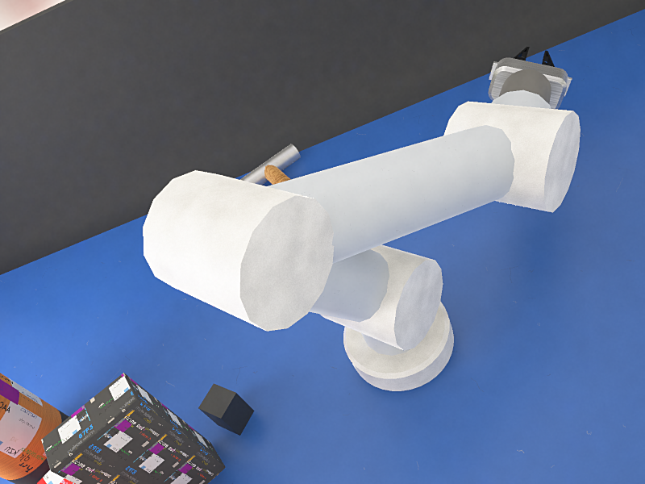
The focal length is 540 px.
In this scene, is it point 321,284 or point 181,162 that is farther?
point 181,162

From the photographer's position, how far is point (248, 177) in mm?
854

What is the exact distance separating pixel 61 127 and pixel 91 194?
0.145 metres

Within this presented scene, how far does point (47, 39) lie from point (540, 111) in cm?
71.2

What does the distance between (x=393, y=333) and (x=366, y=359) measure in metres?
0.096

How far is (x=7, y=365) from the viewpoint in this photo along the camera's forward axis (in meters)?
0.796

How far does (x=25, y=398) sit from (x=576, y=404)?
22.33 inches

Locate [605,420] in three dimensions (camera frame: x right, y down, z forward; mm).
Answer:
(248, 157, 477)

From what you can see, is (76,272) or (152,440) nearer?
(152,440)

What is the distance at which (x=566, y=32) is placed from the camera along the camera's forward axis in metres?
0.951

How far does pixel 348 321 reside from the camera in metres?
0.508

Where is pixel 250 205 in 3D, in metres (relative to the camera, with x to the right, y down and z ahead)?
(-0.043, -0.022, 0.320)

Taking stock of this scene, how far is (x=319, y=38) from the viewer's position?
87.8cm

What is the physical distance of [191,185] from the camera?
1.165 ft

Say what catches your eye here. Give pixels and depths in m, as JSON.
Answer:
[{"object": "block", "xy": [226, 409], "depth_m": 0.565}, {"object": "box", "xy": [129, 442], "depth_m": 0.475}]

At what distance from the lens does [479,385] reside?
21.12 inches

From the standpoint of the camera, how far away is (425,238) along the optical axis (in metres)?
0.684

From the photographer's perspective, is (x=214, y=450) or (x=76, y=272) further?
(x=76, y=272)
